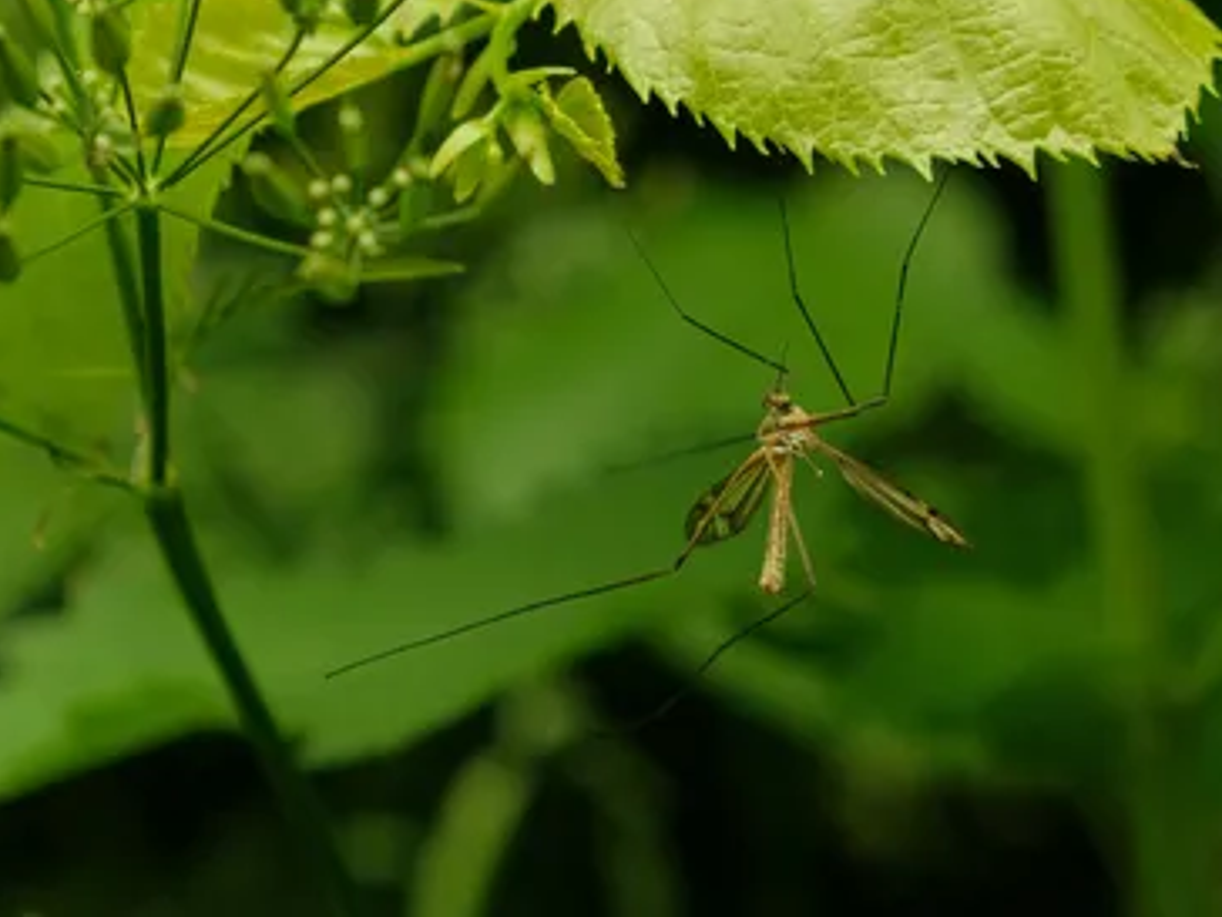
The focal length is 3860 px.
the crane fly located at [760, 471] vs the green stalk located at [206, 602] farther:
the crane fly
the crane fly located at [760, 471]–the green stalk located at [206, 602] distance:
7.0 centimeters
